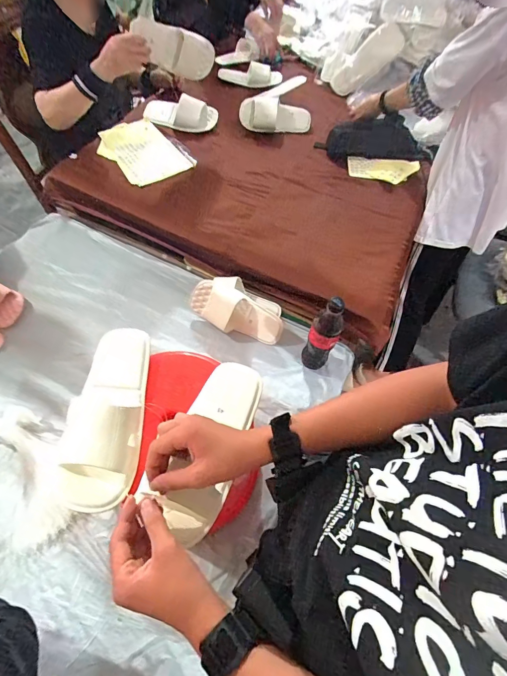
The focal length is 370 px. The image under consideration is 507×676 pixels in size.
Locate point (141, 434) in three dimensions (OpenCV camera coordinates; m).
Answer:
(-0.159, 0.137, 0.526)

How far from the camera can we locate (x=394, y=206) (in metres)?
1.04

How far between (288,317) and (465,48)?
27.61 inches

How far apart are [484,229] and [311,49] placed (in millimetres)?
903

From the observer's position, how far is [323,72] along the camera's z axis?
51.81 inches

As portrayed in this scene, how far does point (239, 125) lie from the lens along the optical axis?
1167 millimetres

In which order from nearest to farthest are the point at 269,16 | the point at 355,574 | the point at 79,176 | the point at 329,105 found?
1. the point at 355,574
2. the point at 79,176
3. the point at 329,105
4. the point at 269,16

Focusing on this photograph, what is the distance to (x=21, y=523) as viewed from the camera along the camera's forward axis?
69.4 centimetres

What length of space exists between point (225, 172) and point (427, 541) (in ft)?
3.37

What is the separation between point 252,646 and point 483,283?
138.7 centimetres

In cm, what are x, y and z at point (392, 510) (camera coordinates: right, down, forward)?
(11.4, 14.2, 30.4)

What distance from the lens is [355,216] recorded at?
1020 millimetres

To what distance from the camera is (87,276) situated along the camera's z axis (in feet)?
3.24

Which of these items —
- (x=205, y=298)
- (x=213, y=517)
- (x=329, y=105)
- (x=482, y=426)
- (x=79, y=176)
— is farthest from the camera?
(x=329, y=105)

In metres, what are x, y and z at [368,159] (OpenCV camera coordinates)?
(0.356, -0.553, 1.147)

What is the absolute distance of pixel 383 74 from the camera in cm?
137.8

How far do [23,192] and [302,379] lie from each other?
1.95 metres

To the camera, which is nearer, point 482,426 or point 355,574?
point 482,426

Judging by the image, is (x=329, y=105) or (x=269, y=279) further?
(x=329, y=105)

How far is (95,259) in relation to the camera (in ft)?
3.33

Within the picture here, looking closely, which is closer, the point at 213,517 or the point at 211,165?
the point at 213,517

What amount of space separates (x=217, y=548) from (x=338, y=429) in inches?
16.73

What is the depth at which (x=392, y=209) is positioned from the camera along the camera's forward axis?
40.99 inches
